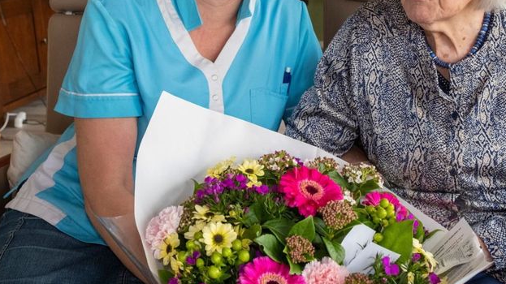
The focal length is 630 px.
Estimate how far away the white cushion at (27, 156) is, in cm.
144.7
